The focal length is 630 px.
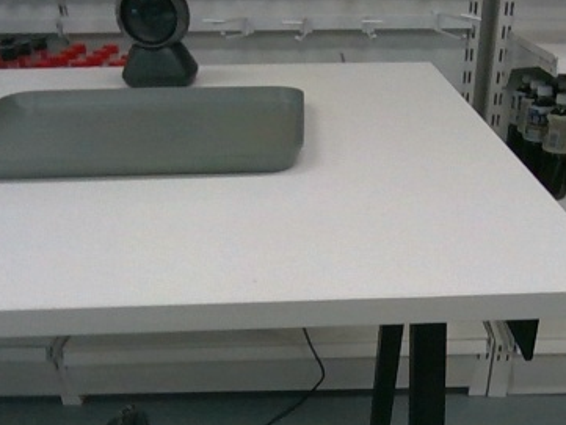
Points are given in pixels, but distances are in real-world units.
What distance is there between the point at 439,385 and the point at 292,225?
0.968 ft

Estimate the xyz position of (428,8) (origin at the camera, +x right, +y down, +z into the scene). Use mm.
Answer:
(326, -451, 1420)

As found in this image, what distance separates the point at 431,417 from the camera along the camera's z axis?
0.661 meters

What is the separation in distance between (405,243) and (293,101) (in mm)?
371

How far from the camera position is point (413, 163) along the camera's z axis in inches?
23.45

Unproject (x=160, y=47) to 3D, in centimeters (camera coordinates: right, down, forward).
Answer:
(-16.0, -21.8, 88.4)

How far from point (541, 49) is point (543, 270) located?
910 mm

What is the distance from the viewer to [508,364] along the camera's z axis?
1.308m

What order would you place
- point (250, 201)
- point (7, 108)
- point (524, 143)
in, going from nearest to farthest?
point (250, 201) → point (7, 108) → point (524, 143)

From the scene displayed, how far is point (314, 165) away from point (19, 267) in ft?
0.900

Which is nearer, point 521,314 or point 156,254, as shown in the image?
point 521,314

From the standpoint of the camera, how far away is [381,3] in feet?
4.665

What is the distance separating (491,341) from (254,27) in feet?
2.853

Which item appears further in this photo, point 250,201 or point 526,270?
point 250,201

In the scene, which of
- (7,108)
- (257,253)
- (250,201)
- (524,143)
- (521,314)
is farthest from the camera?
(524,143)

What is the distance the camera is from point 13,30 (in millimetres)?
1509

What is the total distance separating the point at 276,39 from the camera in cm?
147.1

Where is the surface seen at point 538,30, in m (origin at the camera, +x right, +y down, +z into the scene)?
(0.575, -0.409, 1.405)

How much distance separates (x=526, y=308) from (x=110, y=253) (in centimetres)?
28.5

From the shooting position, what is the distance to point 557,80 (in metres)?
1.364

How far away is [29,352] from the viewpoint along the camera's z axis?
1369 mm

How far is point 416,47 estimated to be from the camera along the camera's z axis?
1457mm

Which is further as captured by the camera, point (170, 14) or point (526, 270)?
point (170, 14)
